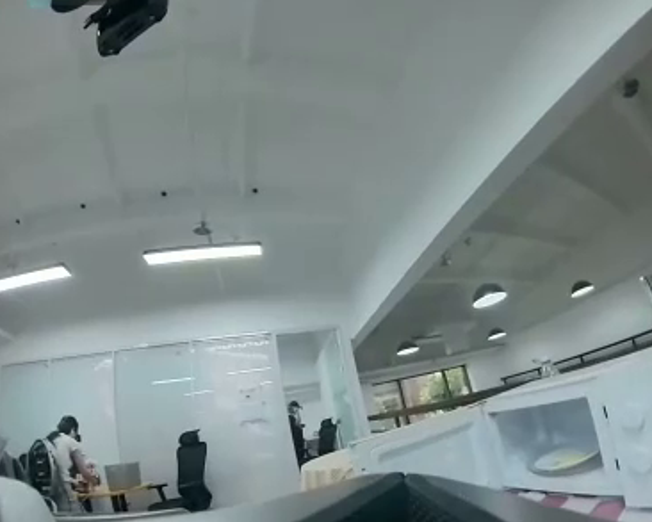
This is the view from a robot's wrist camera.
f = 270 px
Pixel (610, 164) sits 7 ft from the camera.
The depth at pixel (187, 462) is 8 ft.
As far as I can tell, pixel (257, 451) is 9 ft from the camera.
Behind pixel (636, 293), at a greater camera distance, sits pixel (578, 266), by 3 ft.
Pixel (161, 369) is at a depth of 10 ft.
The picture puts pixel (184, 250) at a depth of 9 ft.
